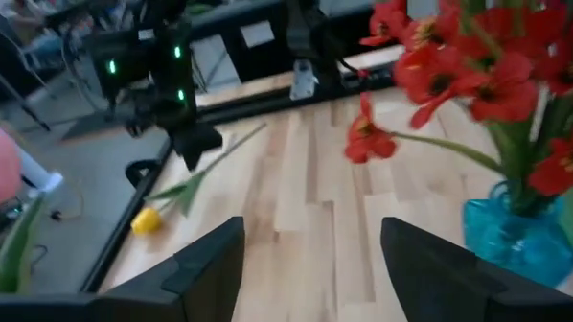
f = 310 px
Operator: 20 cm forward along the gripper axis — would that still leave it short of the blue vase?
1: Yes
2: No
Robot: 2
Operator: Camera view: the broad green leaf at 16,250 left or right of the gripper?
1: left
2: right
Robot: 1
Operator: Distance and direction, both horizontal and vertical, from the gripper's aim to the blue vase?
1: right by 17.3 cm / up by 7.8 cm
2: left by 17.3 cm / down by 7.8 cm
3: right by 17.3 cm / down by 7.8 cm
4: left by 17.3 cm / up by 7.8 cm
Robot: 3
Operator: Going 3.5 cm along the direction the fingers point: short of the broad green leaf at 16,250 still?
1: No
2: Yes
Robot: 2
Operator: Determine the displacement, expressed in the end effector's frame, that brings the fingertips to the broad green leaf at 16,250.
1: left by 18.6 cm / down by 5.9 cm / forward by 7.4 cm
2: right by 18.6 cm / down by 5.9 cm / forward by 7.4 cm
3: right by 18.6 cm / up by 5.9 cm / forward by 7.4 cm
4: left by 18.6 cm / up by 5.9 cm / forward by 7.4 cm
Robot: 1
